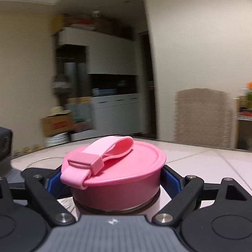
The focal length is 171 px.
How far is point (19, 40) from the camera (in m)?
1.861
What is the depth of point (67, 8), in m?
1.996
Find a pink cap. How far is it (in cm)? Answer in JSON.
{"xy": [115, 173], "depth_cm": 11.2}
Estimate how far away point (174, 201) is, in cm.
7.0
